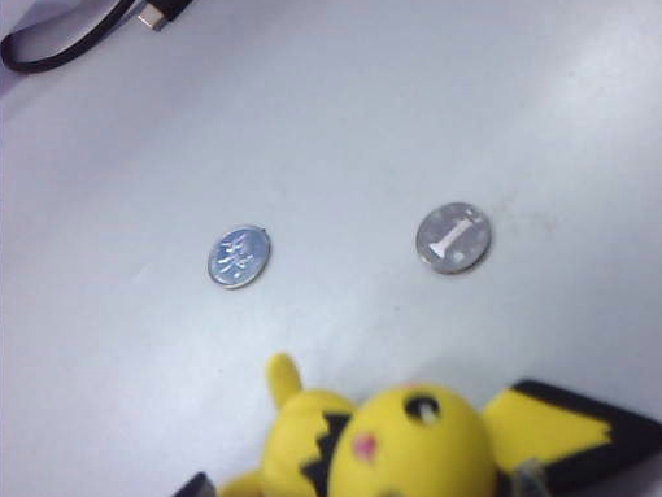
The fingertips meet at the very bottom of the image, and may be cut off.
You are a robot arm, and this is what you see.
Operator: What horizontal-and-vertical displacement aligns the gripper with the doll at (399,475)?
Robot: Just 0.6 centimetres to the right and 0.0 centimetres up.
